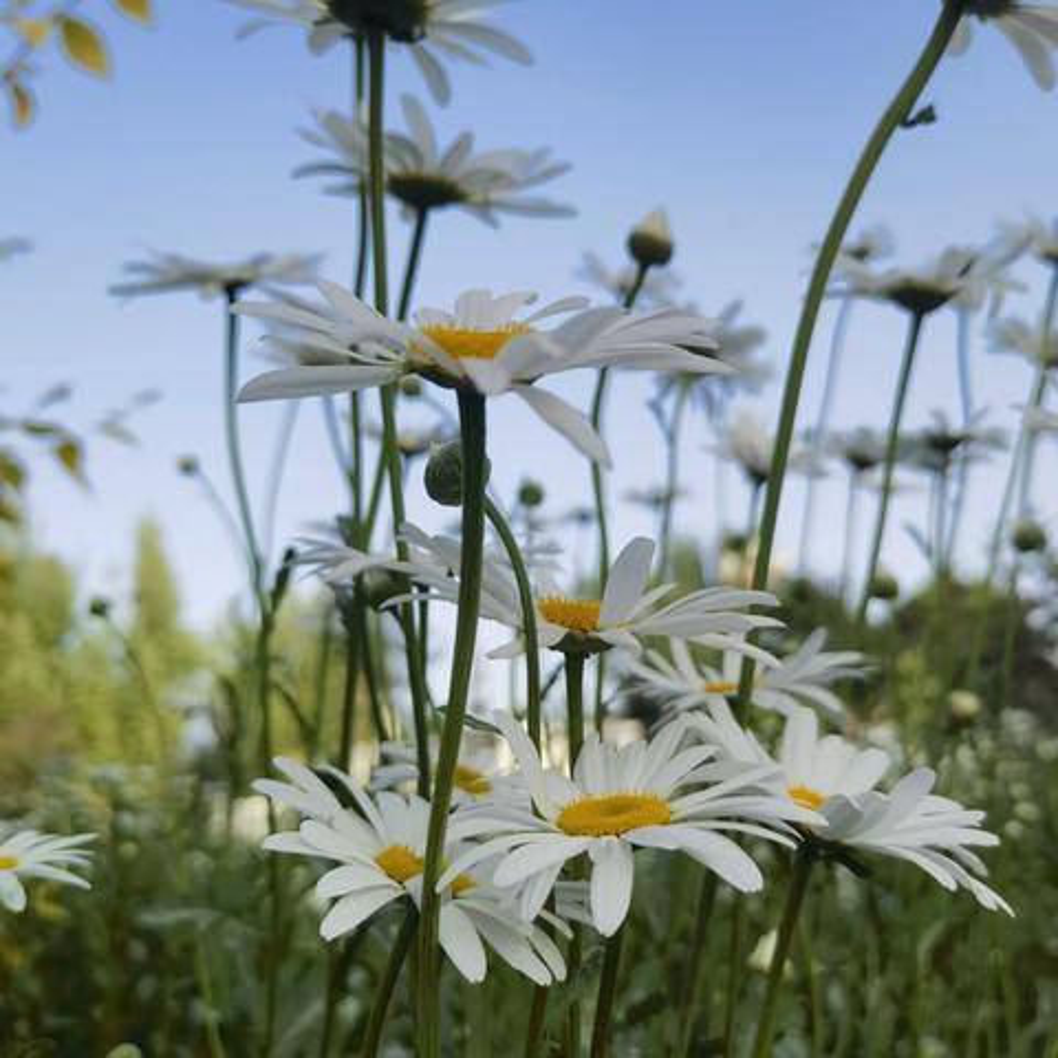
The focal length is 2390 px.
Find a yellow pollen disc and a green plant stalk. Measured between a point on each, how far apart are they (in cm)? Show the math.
Yellow pollen disc: at (613, 814), depth ≈ 36.4 cm
Green plant stalk: at (389, 389), depth ≈ 44.5 cm
Offset in the image plane ≈ 8.0 cm
Depth offset = 44.5 − 36.4 = 8.1 cm
Distance = √(offset in the image plane² + depth offset²) = √(8.0² + 8.1²) = 11.4 cm
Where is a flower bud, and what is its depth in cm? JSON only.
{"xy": [448, 474], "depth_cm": 38.1}
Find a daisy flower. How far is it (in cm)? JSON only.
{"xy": [483, 349], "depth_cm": 34.9}
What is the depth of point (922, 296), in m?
0.653
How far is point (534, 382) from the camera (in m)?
0.338
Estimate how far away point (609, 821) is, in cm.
35.9
